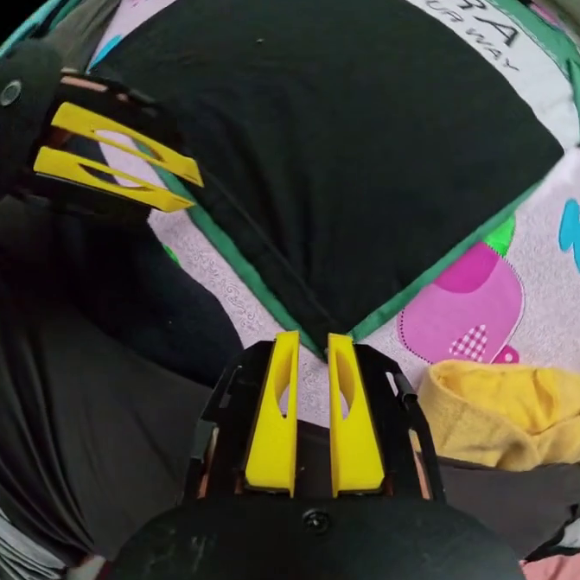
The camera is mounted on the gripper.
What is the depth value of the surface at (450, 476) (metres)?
0.155 m
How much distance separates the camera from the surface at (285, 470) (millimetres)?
54 mm
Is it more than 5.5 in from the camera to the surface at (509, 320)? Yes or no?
yes
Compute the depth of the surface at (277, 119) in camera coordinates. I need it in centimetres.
22.2 cm
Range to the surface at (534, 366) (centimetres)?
21.8 cm
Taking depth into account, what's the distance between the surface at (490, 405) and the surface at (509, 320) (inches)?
4.4 in
